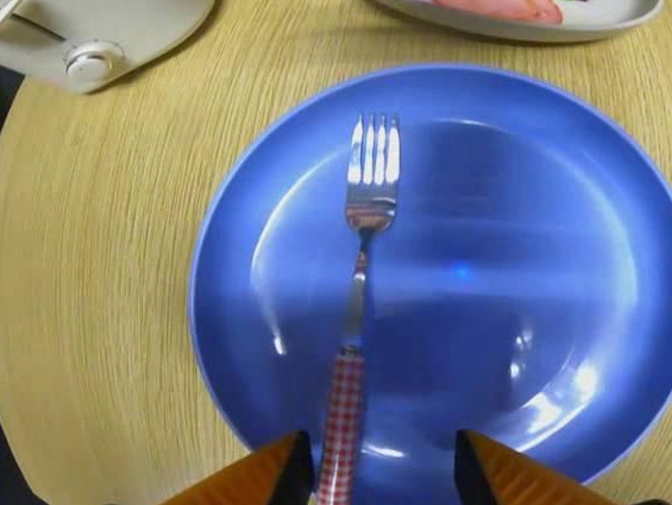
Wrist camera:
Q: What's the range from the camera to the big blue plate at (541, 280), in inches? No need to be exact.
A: 6
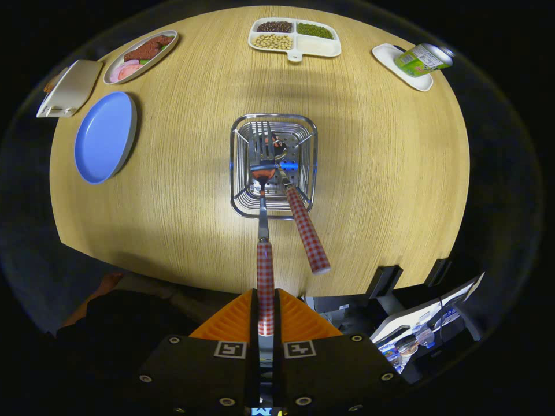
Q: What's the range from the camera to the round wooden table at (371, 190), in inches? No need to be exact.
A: 10
